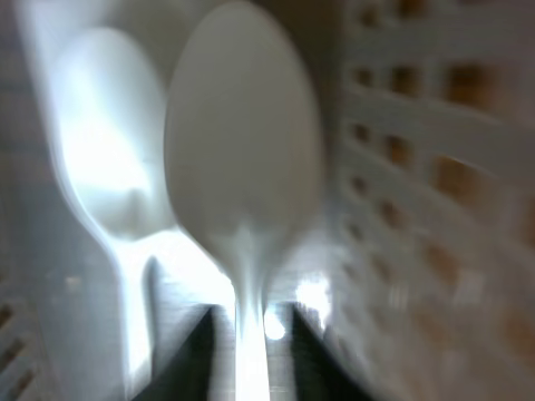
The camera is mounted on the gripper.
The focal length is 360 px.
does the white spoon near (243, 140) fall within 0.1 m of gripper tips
Yes
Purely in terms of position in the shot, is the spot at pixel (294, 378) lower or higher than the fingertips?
Lower
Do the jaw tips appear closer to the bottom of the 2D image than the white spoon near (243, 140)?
Yes
